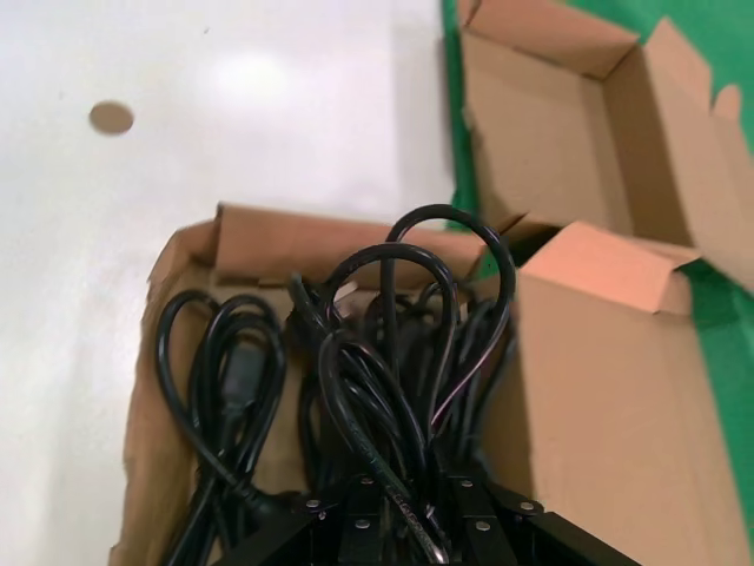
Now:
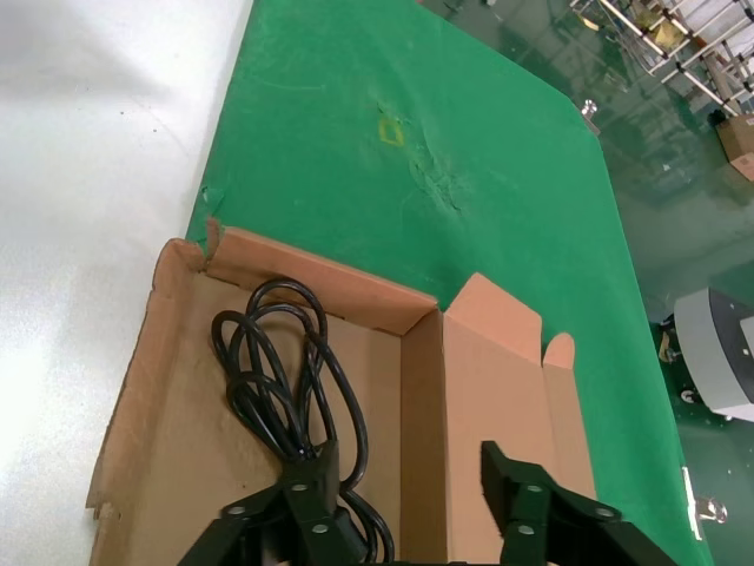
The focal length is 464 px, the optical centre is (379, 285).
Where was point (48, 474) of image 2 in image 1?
[416, 142]
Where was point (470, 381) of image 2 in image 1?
[669, 99]
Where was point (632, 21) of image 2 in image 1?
out of view
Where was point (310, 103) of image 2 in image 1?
out of view
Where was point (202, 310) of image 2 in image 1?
[470, 53]
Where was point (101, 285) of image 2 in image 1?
[405, 38]
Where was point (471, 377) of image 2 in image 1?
[669, 97]
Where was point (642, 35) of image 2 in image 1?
out of view
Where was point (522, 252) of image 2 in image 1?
[681, 28]
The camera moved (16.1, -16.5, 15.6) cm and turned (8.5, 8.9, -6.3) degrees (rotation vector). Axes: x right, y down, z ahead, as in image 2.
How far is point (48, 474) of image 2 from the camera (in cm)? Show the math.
Same point in image 1: (416, 142)
Lens distortion: small
With the camera's turn undone = (416, 142) rotated by (-8.5, -8.9, 6.3) degrees = (355, 216)
Shift in x = 355 - 48 = 307 px
Pixels from centre = 355 - 379 = -24 px
Depth = (focal length × move right - pixels from centre × move ahead) / shift = (464 × 16.1 - (-24) × 15.6) / 307 = (7470.4 - (-374.4)) / 307 = 7844.8 / 307 = 25.6 cm
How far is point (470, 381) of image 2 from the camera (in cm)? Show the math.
Same point in image 1: (669, 99)
Lens distortion: small
With the camera's turn undone = (669, 99) rotated by (-8.5, -8.9, 6.3) degrees = (580, 211)
Shift in y = 211 - 381 = -170 px
Pixels from centre = 211 - 285 = -74 px
Depth = (focal length × move down - pixels from centre × move ahead) / shift = (464 × (-16.5) - (-74) × 15.6) / (-170) = (-7656 - (-1154.4)) / (-170) = -6501.6 / (-170) = 38.2 cm
